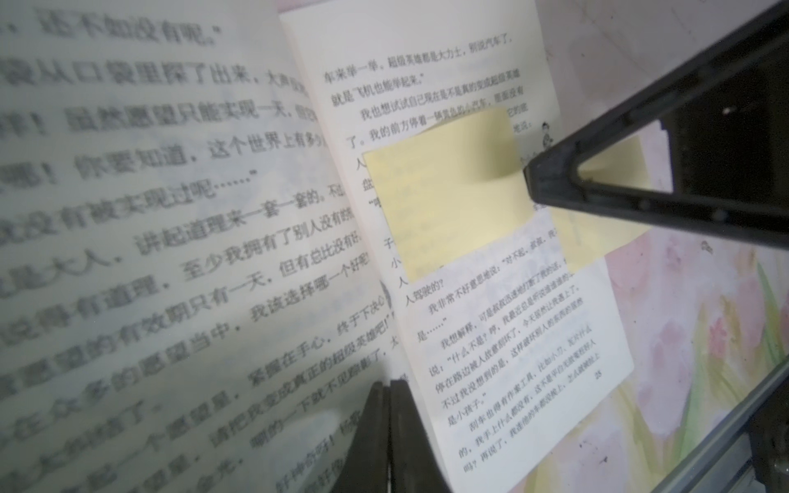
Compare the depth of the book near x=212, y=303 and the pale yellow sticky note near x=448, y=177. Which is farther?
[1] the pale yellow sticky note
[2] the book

[1] the pale yellow sticky note

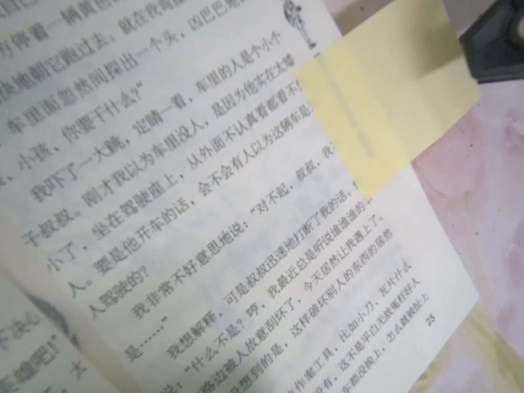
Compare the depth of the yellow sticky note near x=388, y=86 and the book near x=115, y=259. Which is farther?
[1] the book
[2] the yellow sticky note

[2] the yellow sticky note

